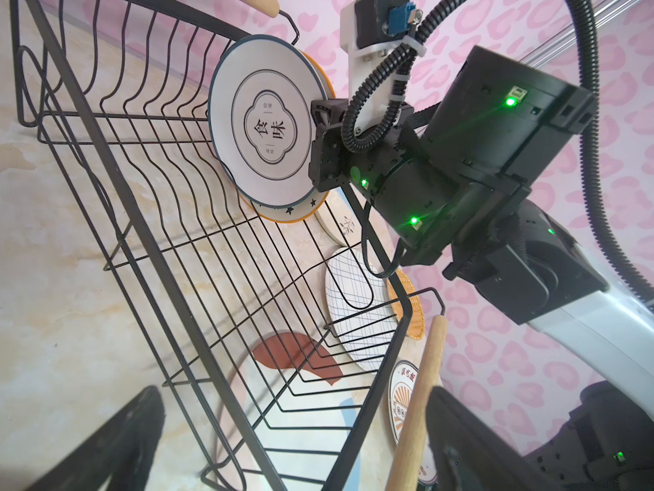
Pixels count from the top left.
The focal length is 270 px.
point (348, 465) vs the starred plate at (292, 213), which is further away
starred plate at (292, 213)

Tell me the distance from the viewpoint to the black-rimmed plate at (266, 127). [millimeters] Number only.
374

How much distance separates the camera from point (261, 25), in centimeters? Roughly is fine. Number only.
46

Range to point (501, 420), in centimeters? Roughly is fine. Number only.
76

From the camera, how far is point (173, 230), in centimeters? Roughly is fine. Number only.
33

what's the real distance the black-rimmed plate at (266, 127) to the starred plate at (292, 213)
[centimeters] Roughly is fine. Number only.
12

